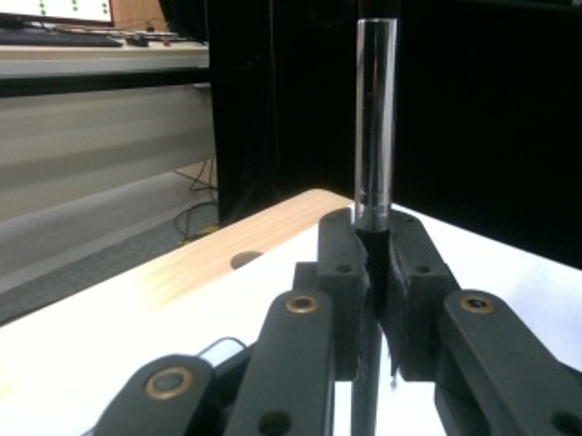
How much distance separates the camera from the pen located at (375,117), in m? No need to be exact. 0.08
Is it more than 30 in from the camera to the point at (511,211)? Yep
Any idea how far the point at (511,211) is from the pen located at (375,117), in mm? 1128
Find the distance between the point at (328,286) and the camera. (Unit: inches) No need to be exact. 3
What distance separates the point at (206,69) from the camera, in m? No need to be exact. 1.23
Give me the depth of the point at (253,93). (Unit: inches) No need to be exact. 56
